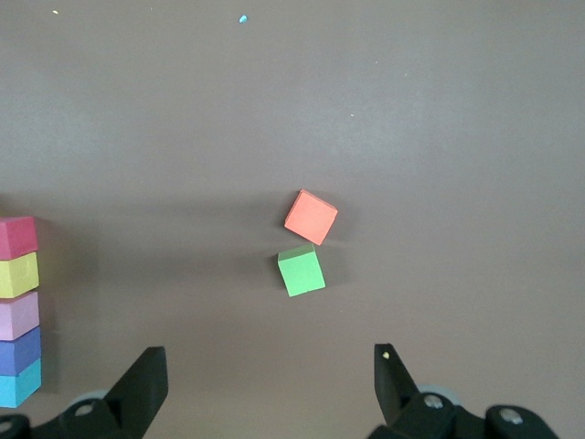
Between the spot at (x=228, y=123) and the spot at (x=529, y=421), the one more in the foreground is the spot at (x=529, y=421).
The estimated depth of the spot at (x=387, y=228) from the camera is 586 millimetres.
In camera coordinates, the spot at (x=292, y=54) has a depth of 543 millimetres.
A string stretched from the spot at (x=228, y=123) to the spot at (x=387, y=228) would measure 309 millimetres.
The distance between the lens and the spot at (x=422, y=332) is 615 millimetres.
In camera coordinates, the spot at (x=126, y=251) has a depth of 602 millimetres.
